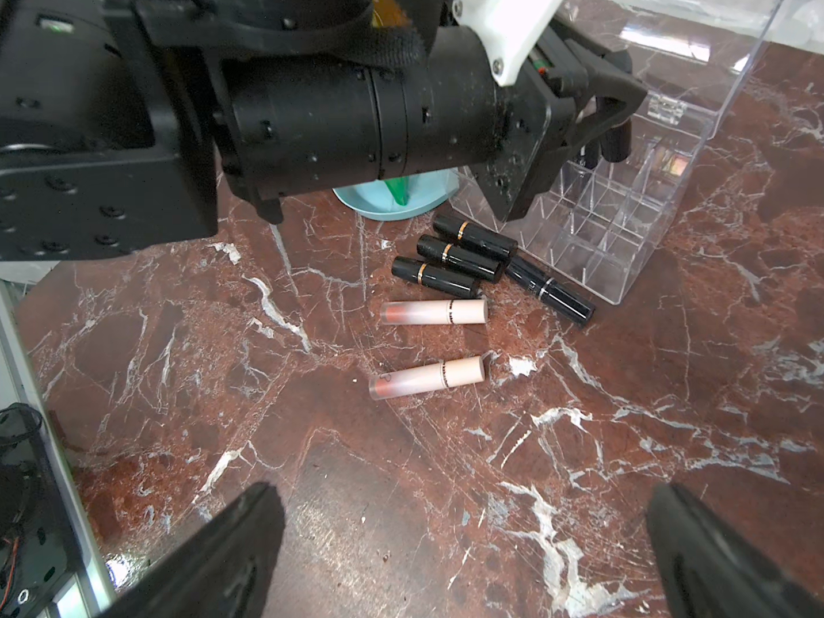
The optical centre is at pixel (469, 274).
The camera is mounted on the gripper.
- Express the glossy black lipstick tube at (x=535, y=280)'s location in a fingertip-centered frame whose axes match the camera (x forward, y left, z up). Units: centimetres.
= (21.4, -5.7, 4.8)
